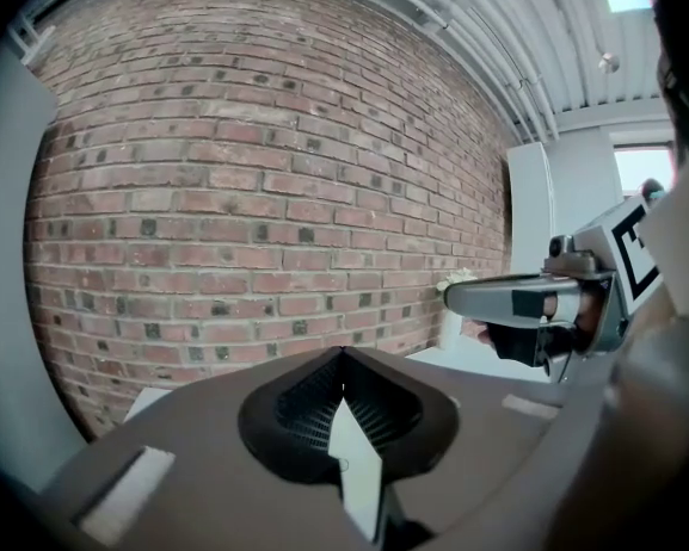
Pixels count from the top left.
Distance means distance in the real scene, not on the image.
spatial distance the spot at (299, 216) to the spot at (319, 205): 6 cm
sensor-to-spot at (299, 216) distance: 41 cm
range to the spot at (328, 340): 50 cm
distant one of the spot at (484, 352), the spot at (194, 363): the spot at (484, 352)
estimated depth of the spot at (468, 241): 76 cm
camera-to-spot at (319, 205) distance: 42 cm
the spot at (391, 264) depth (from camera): 55 cm
